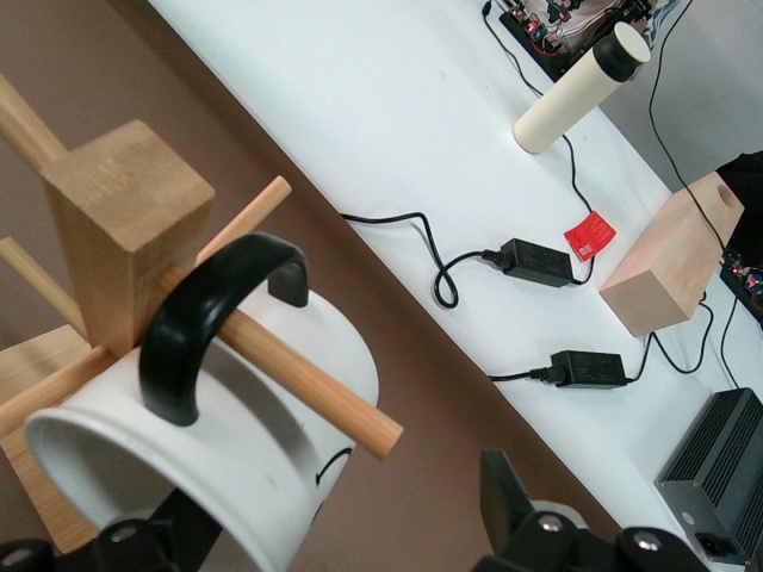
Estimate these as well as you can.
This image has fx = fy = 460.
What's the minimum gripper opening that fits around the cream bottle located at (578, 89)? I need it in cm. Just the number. 6.7
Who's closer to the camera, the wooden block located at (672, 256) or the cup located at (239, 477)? cup
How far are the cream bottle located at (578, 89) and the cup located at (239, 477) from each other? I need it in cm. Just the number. 72.4
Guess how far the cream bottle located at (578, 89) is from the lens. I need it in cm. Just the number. 67.2
